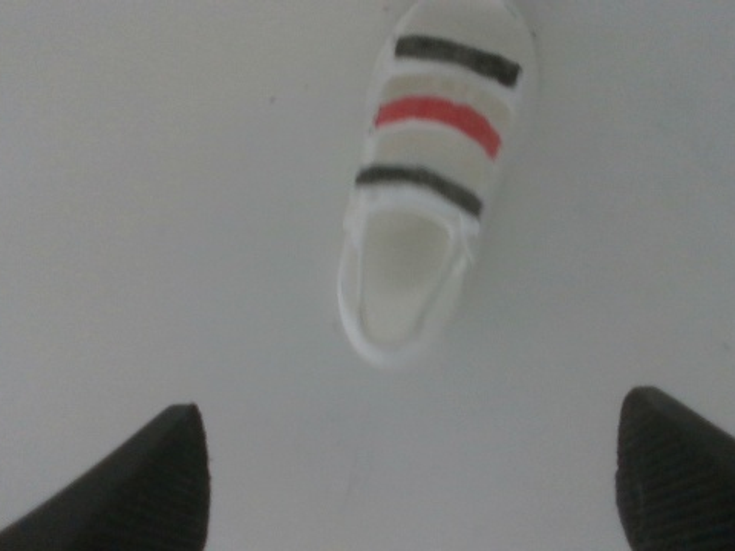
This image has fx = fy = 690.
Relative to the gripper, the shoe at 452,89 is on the right.
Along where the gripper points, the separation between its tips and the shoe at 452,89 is 134 millimetres.
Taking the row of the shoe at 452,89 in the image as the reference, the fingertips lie below it.
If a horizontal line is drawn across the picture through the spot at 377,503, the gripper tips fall above it.
